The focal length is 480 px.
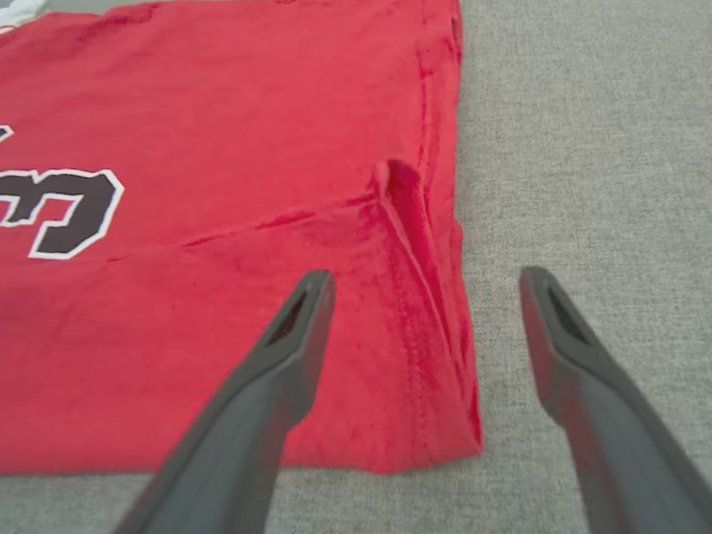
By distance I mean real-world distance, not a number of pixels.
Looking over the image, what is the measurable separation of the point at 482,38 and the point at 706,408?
0.617 feet

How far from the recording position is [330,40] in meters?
0.24

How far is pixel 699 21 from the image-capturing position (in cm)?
20.6

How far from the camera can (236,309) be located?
16.7 cm

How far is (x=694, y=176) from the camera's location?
0.16 metres

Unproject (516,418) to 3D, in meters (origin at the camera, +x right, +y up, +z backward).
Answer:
(0.046, -0.043, -0.132)

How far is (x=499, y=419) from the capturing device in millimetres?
133

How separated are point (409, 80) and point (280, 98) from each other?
6.1cm

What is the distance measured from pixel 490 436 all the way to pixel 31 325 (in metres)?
0.16

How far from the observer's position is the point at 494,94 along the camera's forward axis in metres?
0.20

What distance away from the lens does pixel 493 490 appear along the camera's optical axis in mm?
126

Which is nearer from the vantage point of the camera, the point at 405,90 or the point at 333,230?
the point at 333,230

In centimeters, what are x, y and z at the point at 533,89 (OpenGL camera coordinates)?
(7.8, 7.8, -19.8)

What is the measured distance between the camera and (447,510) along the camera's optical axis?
0.418ft

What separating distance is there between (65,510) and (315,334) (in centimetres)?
11.8

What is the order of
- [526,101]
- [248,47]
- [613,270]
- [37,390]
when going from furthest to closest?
1. [248,47]
2. [526,101]
3. [37,390]
4. [613,270]

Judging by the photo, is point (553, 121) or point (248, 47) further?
point (248, 47)

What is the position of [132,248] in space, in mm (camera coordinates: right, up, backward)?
(-84, 7, -188)

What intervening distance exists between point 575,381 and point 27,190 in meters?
0.23

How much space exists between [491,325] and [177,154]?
15.4 centimetres

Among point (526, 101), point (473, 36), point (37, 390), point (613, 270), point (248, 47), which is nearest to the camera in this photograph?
point (613, 270)

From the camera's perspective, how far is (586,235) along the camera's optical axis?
0.509 feet
